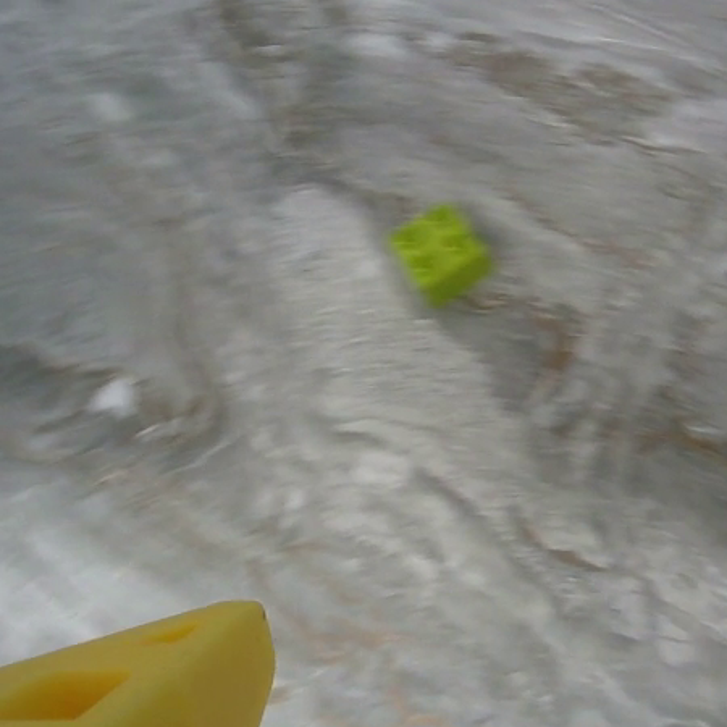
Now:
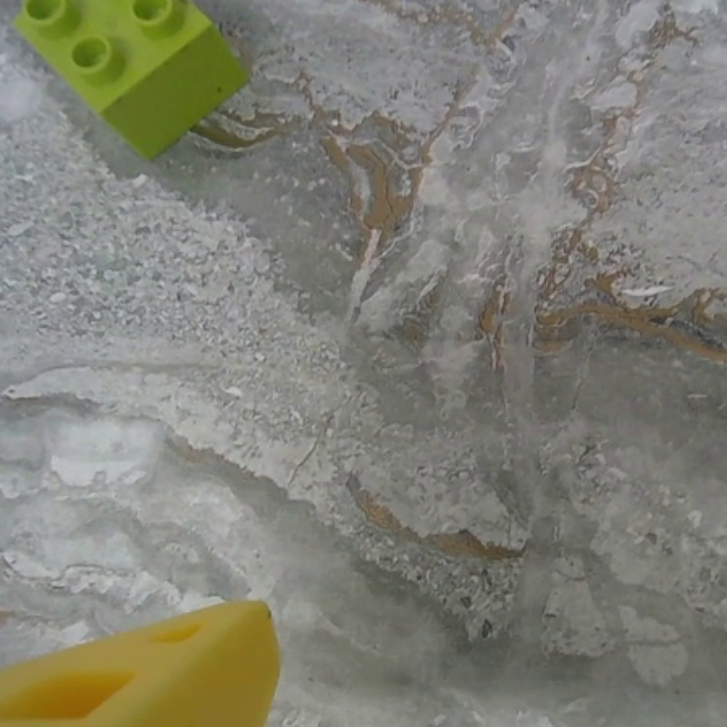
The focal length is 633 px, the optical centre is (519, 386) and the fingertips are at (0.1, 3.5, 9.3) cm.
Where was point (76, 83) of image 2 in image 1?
[413, 274]
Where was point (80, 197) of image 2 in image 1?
[393, 326]
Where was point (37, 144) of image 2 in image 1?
[377, 294]
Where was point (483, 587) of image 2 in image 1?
[579, 585]
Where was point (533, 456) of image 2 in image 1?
[619, 515]
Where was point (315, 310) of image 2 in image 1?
[508, 409]
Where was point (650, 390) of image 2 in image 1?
[696, 489]
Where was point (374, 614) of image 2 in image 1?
[513, 588]
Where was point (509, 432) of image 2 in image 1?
[607, 498]
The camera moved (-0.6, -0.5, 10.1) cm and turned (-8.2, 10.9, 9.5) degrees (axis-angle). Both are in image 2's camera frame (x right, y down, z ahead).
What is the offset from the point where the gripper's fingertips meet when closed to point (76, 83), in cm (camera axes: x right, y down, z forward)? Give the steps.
Match in image 1: (413, 274)
Lens distortion: small
Without the rotation = (413, 274) rotated by (8.2, -10.9, -9.5) degrees = (250, 200)
Parallax in x = 250 - 76 = 174 px
Pixels from centre = 250 - 519 = -269 px
Depth = (focal length * move right - pixels from centre * move ahead) / parallax = (633 * (-0.6) - (-269) * 10.1) / 174 = (-379.8 - (-2716.9)) / 174 = 2337.1 / 174 = 13.4 cm
Right of the camera = (x - centre x) * depth / focal length = (76 - 519) * 13.4 / 633 = -9.4 cm
Down from the camera = (y - centre y) * depth / focal length = (83 - 386) * 13.4 / 633 = -6.4 cm
Offset = (right, down, depth) - fingertips = (-9.4, -6.4, 13.4) - (0.1, 3.5, 9.3) = (-9.5, -9.9, 4.1) cm
Between the fingers? no
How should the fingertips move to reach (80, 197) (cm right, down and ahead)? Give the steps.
Match in image 1: (393, 326)
Lens distortion: small
Without the rotation = (393, 326) rotated by (8.2, -10.9, -9.5) degrees = (240, 261)
Parallax in x = 240 - 80 = 160 px
Pixels from centre = 240 - 519 = -279 px
Depth = (focal length * move right - pixels from centre * move ahead) / parallax = (633 * (-0.6) - (-279) * 10.1) / 160 = (-379.8 - (-2817.9)) / 160 = 2438.1 / 160 = 15.2 cm
Right of the camera: about -10.7 cm
Down from the camera: about -4.6 cm
Offset = (right, down, depth) - fingertips = (-10.7, -4.6, 15.2) - (0.1, 3.5, 9.3) = (-10.8, -8.1, 5.9) cm
Between the fingers? no
